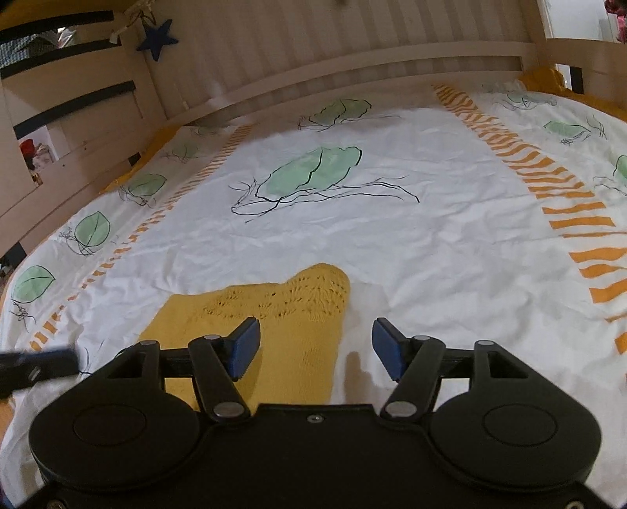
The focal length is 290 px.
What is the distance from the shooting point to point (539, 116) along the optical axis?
532 millimetres

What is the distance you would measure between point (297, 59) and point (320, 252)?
1.17 m

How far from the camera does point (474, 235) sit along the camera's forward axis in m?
0.28

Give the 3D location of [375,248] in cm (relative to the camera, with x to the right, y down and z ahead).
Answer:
(6.5, -0.8, 31.9)

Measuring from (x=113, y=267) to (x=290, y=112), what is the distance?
3.255 ft

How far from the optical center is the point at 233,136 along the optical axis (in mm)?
1132

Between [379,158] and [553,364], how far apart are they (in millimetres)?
481

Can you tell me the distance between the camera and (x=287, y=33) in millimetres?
1031

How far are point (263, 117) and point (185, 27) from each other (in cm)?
70.1

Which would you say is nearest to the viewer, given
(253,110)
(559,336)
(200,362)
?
(200,362)

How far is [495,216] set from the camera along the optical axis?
29.4 centimetres

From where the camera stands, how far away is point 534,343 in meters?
0.16

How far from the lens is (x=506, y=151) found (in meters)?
0.42

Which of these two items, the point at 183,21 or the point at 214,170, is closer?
the point at 214,170

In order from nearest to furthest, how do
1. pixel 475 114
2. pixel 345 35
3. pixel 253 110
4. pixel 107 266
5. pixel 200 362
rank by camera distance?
pixel 200 362
pixel 107 266
pixel 475 114
pixel 345 35
pixel 253 110

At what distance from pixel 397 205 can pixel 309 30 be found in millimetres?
1130

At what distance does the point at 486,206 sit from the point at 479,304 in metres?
0.17

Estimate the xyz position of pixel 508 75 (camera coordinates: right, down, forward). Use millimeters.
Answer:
(824, -779, 874)

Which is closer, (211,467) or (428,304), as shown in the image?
(211,467)

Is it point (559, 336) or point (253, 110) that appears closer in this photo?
point (559, 336)

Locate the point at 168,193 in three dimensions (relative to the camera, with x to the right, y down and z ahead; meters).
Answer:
(-0.488, -0.206, 0.861)

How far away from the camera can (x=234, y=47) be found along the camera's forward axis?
43.06 inches

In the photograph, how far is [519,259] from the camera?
0.756 feet
